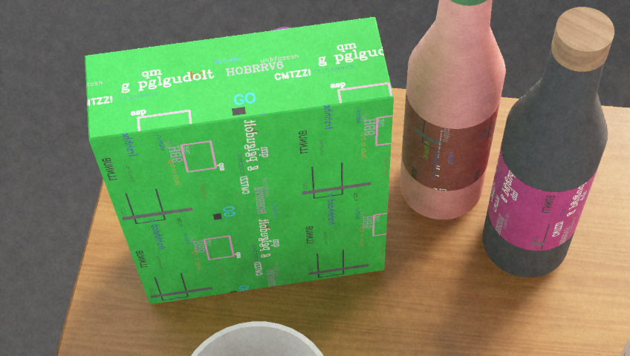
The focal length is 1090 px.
Operator: depth of the box at (247, 156)
Roughly is fine.
Robot: Roughly 0.61 m from the viewpoint.
Operator: Which one's further back, the spot at pixel (447, 208) or the bottle at (550, 151)?
Robot: The spot at pixel (447, 208) sits farther back.
Operator: Work out whether the spot at pixel (500, 252) or the spot at pixel (284, 176) is the more distant one.
Robot: The spot at pixel (500, 252) is further away.
Operator: Measure the straight-line distance from the box at (247, 156) to the bottle at (550, 151). Roughly is fine.
Robot: Around 0.17 m, point to point.
Operator: Depth to the spot at pixel (279, 18), please. Roughly is fine.
Robot: It's about 2.02 m away.
Operator: What's the depth of the spot at pixel (207, 330) in this frame? Roughly is fine.
Robot: Somewhere near 0.74 m.
